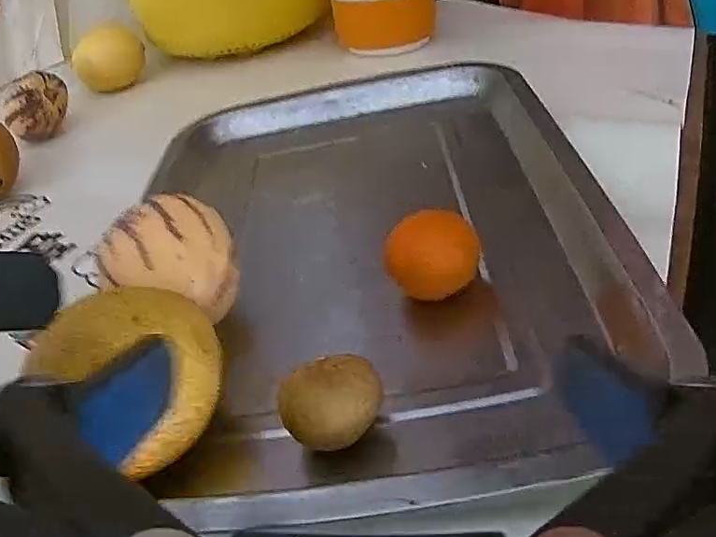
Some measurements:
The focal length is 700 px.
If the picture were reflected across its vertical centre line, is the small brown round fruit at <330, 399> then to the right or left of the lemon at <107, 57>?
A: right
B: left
B
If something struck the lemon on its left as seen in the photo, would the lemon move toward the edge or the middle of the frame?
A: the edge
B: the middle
B
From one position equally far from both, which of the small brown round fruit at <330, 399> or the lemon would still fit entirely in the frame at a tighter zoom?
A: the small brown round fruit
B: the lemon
A
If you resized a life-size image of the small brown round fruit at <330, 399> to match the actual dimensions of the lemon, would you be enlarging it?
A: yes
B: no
A
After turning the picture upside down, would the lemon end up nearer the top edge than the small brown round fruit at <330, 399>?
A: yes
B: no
B
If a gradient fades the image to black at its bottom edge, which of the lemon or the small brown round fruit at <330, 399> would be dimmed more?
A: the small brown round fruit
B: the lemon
A
